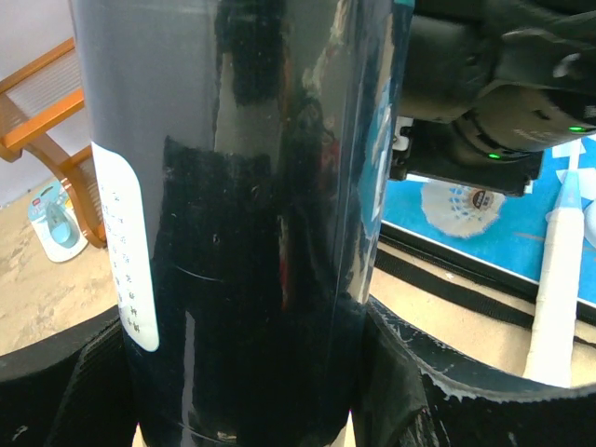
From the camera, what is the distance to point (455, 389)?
0.069 metres

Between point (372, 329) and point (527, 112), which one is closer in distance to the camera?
point (372, 329)

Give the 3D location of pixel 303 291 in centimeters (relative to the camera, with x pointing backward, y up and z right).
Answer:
(-7.9, -1.3, 0.1)

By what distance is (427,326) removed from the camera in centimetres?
35.6

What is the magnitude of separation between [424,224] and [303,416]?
1.086ft

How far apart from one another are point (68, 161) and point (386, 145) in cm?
59.1

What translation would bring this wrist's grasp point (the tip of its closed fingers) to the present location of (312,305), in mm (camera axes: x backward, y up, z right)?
(66, 10, 17)

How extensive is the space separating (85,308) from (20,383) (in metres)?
0.447

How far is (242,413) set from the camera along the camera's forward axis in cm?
8.7

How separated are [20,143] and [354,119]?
1.472ft

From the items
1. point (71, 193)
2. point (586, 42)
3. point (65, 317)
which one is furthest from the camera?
point (71, 193)

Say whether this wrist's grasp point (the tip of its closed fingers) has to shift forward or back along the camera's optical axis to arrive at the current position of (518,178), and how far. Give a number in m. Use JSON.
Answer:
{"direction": "forward", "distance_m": 0.102}

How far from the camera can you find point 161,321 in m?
0.080

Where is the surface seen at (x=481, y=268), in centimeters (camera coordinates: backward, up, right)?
(-36.1, -4.0, 16.3)

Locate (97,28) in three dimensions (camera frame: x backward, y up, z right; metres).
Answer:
(-0.062, 0.031, -0.032)

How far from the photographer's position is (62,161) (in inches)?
21.04

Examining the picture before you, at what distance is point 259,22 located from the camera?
5.7cm

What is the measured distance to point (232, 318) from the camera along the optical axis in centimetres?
7.7

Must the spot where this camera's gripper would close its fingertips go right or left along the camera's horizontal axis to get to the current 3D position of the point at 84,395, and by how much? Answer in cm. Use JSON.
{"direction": "left", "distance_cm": 3.4}

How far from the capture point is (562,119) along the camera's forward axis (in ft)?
0.495

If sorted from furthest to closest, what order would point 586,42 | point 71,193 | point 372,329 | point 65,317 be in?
point 71,193 → point 65,317 → point 586,42 → point 372,329

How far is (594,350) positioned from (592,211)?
0.121 meters

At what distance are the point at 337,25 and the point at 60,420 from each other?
0.294 feet

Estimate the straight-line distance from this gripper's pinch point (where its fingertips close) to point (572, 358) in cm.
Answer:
29.2

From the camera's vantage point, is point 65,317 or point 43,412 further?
point 65,317

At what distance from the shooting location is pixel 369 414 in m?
0.105

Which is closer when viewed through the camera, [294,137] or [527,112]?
[294,137]
